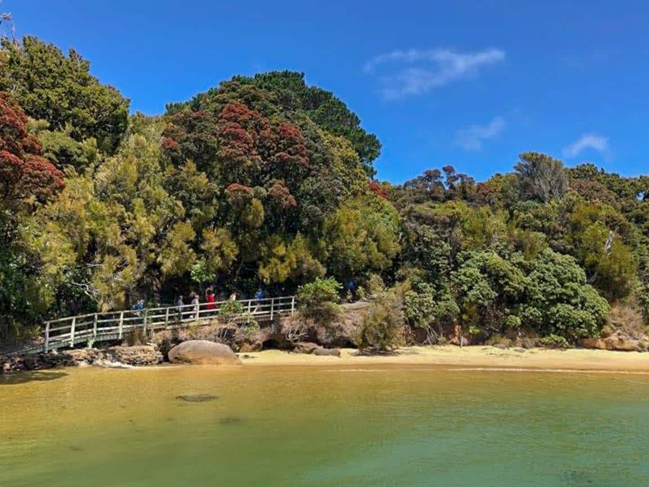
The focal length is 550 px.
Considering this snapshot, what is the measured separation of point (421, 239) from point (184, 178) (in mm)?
12013

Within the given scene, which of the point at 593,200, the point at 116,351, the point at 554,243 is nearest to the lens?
the point at 116,351

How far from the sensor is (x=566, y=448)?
10.3m

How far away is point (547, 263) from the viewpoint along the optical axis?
2702 cm

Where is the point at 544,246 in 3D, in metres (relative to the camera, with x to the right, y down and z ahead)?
(11.35, 0.17, 28.61)

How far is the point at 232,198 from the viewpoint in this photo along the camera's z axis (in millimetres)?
22822

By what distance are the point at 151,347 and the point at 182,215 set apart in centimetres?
558

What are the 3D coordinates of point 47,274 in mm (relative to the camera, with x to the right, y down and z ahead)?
(-9210, 1026, 18052)

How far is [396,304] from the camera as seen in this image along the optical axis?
24.1m

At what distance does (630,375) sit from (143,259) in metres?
18.5

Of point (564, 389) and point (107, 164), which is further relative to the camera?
point (107, 164)

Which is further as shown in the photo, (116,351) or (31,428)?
(116,351)

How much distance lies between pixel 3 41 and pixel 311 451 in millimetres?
27856

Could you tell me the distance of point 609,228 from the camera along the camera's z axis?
32497mm

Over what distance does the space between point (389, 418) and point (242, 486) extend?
5228mm

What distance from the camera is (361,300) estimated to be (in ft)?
88.4

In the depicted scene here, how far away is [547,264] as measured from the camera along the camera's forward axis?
2692 centimetres

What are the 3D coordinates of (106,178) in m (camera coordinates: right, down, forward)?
(-8.50, -2.54, 21.23)

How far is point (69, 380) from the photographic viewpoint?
16.0 meters

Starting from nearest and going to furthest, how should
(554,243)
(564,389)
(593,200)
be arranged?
(564,389) → (554,243) → (593,200)

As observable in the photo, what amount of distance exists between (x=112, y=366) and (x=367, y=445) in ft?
40.2

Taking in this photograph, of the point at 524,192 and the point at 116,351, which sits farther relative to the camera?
the point at 524,192

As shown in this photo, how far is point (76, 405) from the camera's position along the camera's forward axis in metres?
12.7
